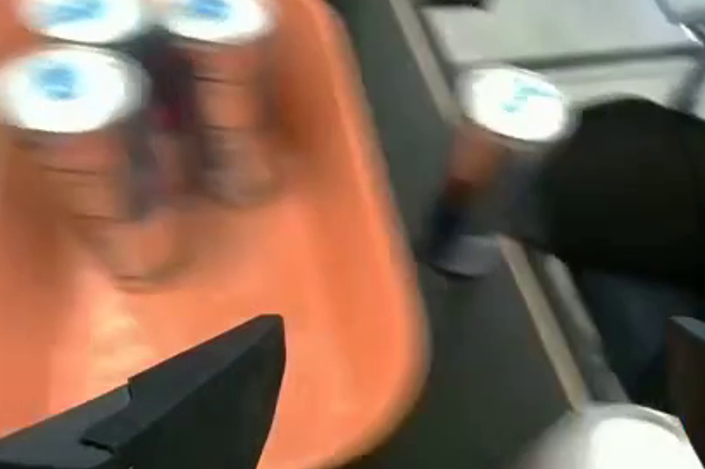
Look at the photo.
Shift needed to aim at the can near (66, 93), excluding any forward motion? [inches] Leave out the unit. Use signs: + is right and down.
(-6.2, -1.4)
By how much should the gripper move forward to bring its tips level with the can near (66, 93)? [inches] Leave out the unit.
5.5
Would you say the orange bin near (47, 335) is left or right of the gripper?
left
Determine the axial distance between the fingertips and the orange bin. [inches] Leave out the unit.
6.4
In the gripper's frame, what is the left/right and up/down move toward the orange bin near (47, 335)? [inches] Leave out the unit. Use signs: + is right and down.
(-8.3, 3.5)
